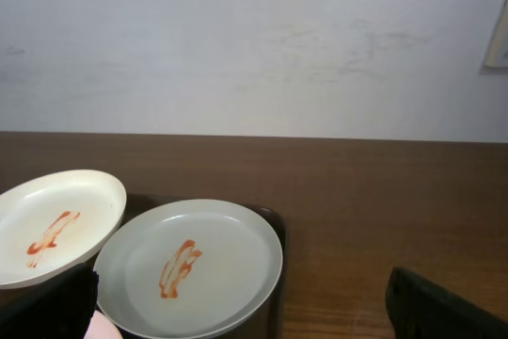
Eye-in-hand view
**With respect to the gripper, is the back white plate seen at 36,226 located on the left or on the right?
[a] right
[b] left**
b

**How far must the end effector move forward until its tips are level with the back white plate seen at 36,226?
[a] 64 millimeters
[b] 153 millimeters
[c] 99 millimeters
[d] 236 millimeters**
d

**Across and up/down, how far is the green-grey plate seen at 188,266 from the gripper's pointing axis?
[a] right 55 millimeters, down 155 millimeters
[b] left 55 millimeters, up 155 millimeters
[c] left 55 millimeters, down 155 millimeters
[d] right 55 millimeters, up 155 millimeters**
c

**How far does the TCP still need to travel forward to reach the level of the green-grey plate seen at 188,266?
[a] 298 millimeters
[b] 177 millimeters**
b

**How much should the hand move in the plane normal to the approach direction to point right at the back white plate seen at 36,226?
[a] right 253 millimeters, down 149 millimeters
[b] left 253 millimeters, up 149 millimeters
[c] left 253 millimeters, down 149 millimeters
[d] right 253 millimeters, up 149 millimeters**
c

